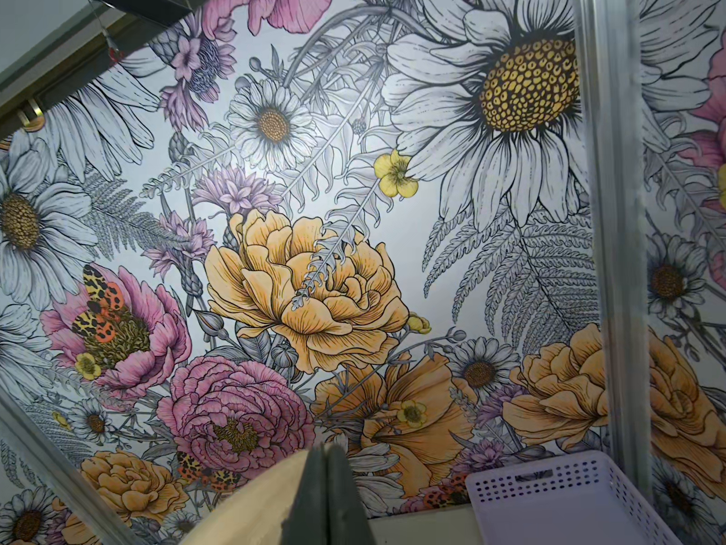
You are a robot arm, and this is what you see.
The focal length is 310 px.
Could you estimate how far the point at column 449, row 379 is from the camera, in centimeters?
about 57.3 centimeters
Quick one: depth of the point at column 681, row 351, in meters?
about 0.447 meters
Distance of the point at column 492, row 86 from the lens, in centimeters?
about 42.6 centimeters
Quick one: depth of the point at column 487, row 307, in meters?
about 0.527 meters
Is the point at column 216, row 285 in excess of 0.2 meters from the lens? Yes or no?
yes
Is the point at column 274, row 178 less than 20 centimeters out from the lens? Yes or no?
no
